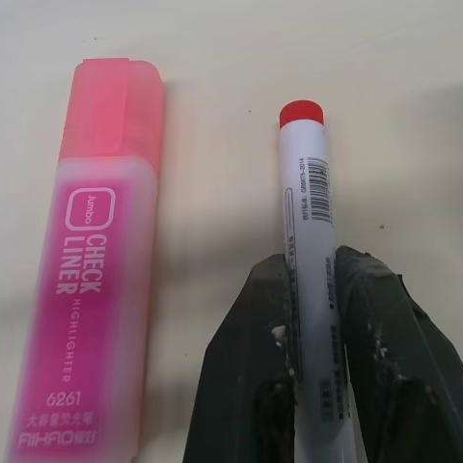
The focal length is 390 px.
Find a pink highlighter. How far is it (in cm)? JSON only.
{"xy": [77, 410], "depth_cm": 7.6}
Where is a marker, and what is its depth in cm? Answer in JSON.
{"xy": [324, 431], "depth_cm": 8.0}
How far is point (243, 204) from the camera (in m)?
0.11
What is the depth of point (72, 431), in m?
0.07
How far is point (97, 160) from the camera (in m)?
0.10
